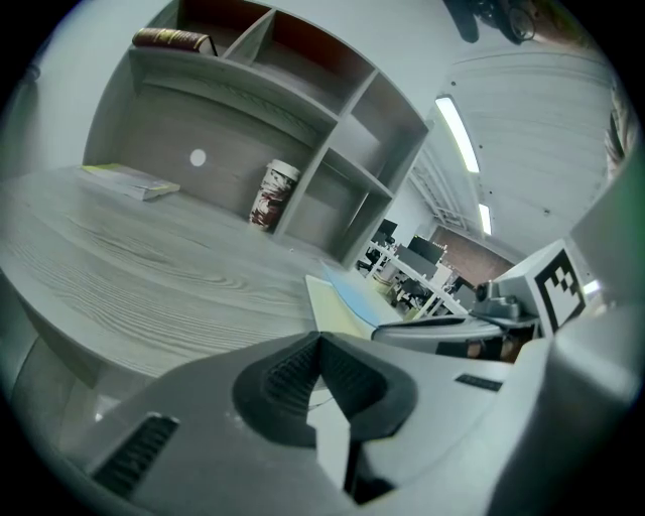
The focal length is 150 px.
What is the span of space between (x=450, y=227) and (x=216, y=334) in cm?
550.8

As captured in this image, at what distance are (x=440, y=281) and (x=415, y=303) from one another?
1.078 meters

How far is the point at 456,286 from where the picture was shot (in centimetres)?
189.3

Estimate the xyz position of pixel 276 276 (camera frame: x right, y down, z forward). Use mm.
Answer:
(-74, 31, 244)

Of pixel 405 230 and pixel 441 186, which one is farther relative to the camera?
pixel 405 230

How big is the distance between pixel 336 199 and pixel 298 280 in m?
0.351

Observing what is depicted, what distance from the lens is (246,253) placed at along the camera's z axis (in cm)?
25.6

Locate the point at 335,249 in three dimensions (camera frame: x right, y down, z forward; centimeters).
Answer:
(5.3, -3.3, 57.6)

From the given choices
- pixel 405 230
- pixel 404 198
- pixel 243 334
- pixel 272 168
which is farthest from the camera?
pixel 405 230

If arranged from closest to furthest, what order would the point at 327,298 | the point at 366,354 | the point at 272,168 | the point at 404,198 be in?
1. the point at 366,354
2. the point at 327,298
3. the point at 272,168
4. the point at 404,198

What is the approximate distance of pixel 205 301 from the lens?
0.424ft

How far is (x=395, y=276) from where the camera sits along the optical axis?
277.6cm

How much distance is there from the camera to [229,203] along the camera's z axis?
1.311 ft

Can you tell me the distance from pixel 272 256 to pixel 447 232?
546.9cm

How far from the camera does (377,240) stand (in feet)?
9.735

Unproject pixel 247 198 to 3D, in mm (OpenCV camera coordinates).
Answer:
(-220, -179, 411)

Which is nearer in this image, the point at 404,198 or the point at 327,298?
the point at 327,298

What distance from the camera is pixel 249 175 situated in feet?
1.263

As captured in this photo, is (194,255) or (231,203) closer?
(194,255)

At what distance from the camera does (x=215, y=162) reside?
0.334 m

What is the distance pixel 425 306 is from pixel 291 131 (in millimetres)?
2400

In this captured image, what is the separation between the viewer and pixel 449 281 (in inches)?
70.98

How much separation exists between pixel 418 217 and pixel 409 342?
16.219ft
